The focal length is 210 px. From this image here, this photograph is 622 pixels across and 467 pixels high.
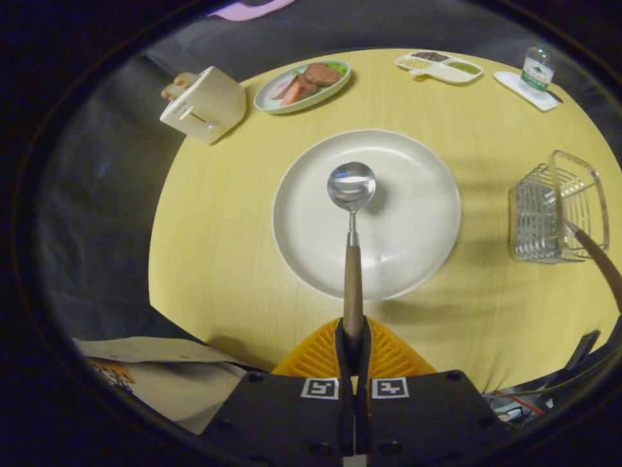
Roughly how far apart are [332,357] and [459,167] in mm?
254

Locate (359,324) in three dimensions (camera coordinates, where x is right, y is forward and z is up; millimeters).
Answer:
(27, 117, -64)

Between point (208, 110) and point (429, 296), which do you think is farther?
point (208, 110)

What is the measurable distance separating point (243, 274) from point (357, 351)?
228 millimetres

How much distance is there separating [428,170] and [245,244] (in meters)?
0.264

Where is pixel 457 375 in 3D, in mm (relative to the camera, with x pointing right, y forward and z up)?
(53, 49, -65)

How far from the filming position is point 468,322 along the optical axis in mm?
157

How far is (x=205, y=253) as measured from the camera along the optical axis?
34.5cm

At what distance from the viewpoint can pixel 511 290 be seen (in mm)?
141

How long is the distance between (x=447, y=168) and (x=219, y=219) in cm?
34.0

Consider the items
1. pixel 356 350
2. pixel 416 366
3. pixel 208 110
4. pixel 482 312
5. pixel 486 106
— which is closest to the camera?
pixel 416 366

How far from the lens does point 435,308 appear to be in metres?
0.178

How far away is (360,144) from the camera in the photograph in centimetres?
23.8

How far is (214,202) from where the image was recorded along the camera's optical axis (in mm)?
360

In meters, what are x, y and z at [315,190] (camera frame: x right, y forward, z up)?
(0.005, 0.259, 0.061)

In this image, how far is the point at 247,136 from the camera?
1.217ft

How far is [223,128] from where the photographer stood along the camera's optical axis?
15.09 inches

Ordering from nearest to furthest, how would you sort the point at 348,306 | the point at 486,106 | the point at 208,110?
the point at 348,306
the point at 486,106
the point at 208,110

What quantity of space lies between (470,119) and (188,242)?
54.2 cm

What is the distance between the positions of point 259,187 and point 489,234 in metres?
0.316

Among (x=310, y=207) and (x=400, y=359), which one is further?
(x=310, y=207)

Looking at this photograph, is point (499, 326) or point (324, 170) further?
point (324, 170)

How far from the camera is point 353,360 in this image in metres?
0.099
